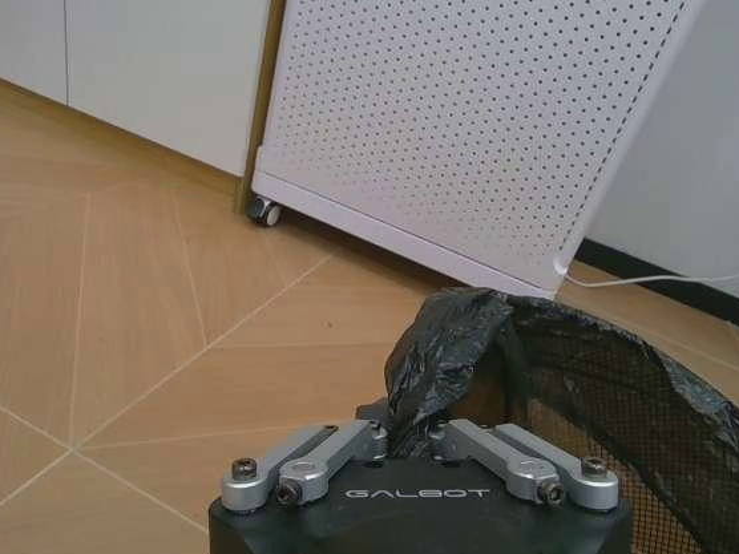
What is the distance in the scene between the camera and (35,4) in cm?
96.8

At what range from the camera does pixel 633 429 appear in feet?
0.827

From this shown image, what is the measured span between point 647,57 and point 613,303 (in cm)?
57.4

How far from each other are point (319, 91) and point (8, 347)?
0.558 meters

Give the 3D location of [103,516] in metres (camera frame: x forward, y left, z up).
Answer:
(0.429, 0.222, -0.200)

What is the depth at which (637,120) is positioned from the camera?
27.27 inches

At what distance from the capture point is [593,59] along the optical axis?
68.0 centimetres

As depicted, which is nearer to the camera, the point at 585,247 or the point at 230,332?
the point at 230,332

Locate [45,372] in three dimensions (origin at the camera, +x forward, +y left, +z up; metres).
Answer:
(0.544, 0.339, -0.100)

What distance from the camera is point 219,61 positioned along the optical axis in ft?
2.877

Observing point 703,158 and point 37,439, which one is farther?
point 703,158

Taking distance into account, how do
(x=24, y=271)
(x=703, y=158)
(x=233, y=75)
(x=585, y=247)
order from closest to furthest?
(x=24, y=271)
(x=233, y=75)
(x=703, y=158)
(x=585, y=247)

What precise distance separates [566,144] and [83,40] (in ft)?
2.829

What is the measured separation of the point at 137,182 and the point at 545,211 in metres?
0.738

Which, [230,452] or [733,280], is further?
[733,280]

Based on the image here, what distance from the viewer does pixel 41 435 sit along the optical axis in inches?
18.87

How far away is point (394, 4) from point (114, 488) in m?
0.695

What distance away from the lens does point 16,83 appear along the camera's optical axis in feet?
3.445

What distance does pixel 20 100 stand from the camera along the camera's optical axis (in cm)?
113.0

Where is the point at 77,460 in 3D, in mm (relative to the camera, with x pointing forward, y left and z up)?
(467, 264, -166)

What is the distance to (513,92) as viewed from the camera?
0.731 m

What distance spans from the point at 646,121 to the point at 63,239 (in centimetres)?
112.2

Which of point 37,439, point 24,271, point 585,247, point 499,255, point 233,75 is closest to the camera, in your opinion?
point 37,439
